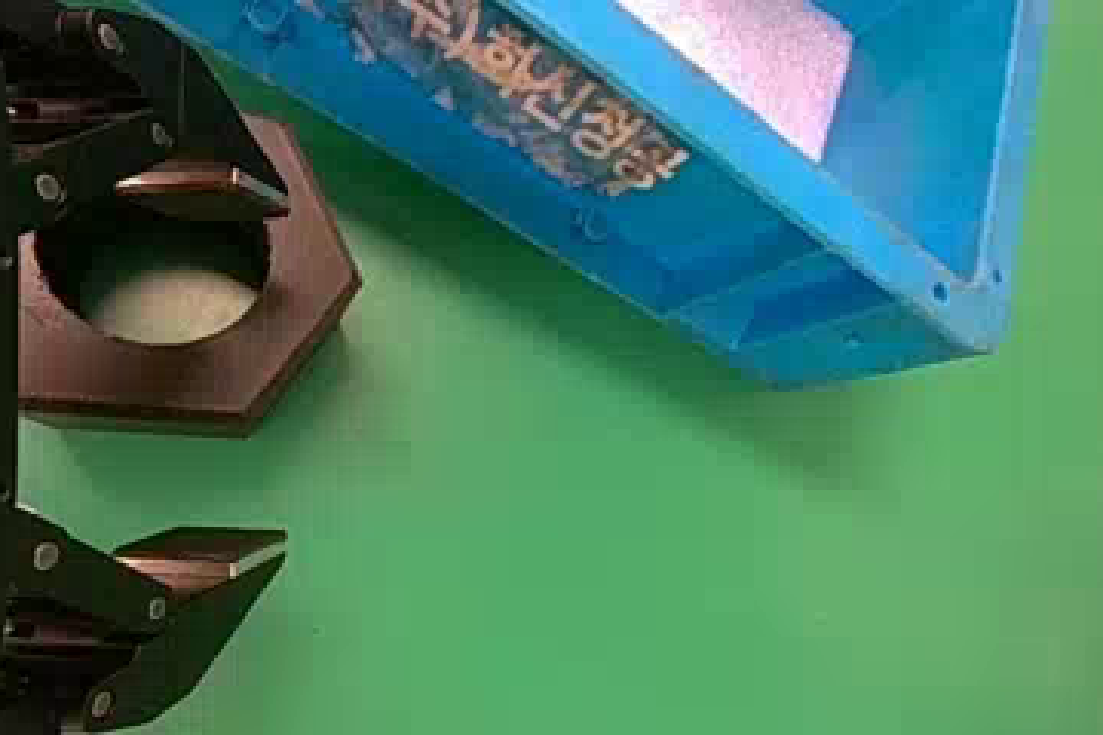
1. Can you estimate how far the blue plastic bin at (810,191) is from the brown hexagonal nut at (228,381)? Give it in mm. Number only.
167
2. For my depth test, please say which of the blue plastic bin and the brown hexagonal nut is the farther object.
blue plastic bin
